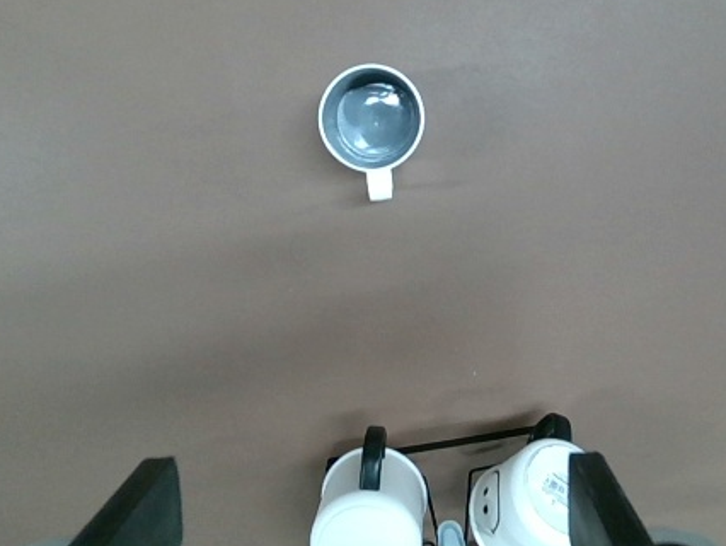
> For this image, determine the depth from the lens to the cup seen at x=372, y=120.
The camera is 57.0 centimeters from the cup seen at x=372, y=120.
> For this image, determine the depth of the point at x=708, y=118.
The camera is 56.6 centimeters from the point at x=708, y=118.
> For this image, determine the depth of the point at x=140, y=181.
The camera is 62.0 centimeters from the point at x=140, y=181.
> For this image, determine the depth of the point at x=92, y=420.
The camera is 67.3 centimeters from the point at x=92, y=420.
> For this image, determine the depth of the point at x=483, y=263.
The camera is 61.1 centimeters from the point at x=483, y=263.
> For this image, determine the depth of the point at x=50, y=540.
The camera is 70.4 centimeters from the point at x=50, y=540.
